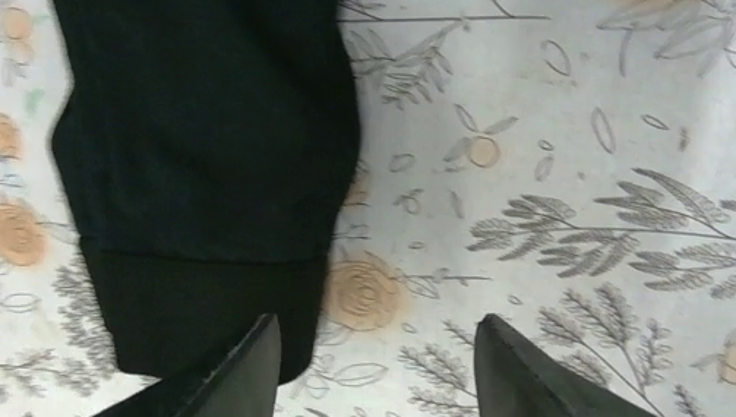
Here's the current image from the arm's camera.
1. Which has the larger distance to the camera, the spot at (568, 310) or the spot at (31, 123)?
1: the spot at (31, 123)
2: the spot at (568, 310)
1: the spot at (31, 123)
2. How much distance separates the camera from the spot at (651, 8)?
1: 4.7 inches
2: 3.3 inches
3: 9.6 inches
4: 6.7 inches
4: 6.7 inches
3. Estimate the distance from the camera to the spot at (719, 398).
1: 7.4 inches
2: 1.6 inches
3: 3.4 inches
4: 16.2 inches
1: 7.4 inches
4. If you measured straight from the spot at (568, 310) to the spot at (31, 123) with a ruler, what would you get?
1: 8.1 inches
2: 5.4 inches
1: 8.1 inches
